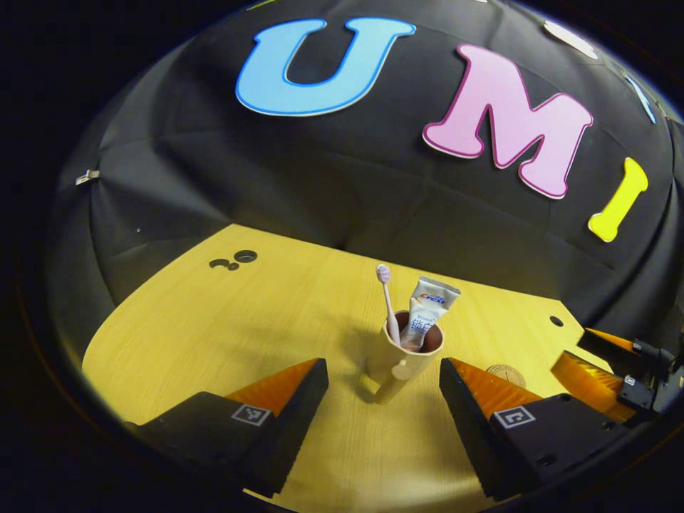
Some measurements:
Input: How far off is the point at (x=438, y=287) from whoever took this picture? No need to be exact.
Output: The camera is 22 cm from the point at (x=438, y=287).
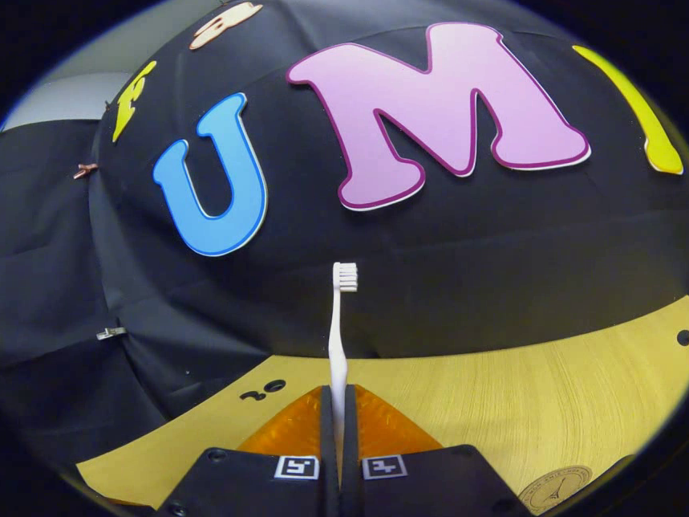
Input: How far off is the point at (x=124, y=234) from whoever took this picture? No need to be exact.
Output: The camera is 62 cm from the point at (x=124, y=234).
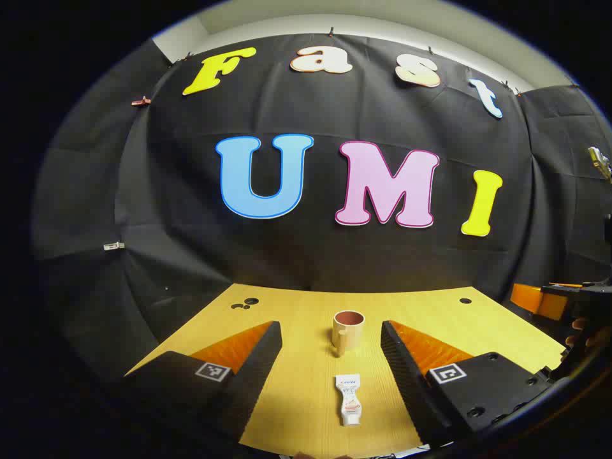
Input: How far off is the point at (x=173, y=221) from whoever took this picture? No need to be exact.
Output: The camera is 69 cm from the point at (x=173, y=221).
